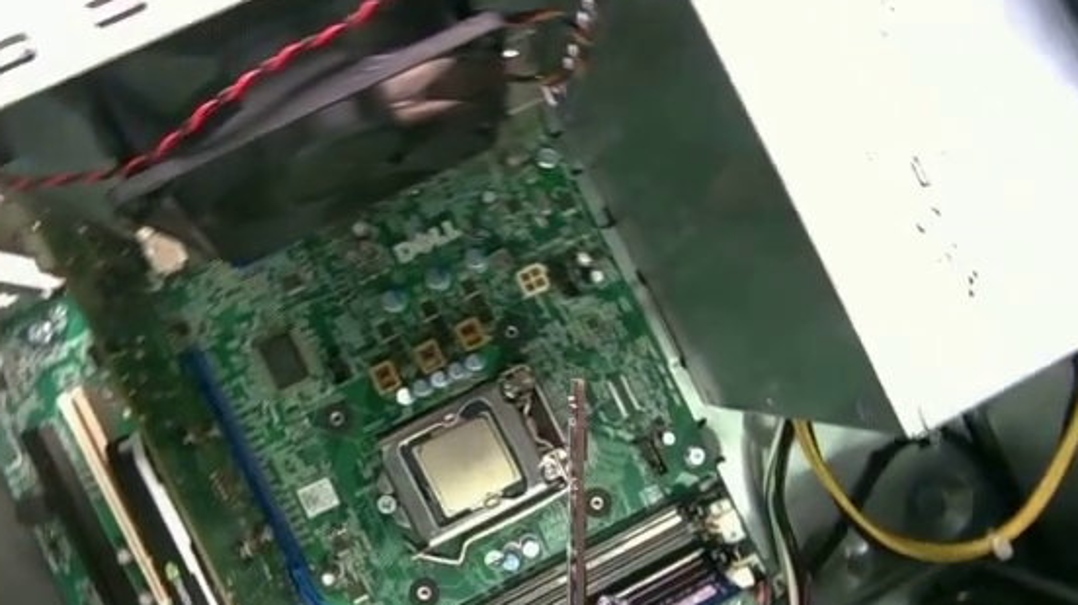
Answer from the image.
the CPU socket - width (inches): 2.6
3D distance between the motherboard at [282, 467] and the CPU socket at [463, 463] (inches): 2.7
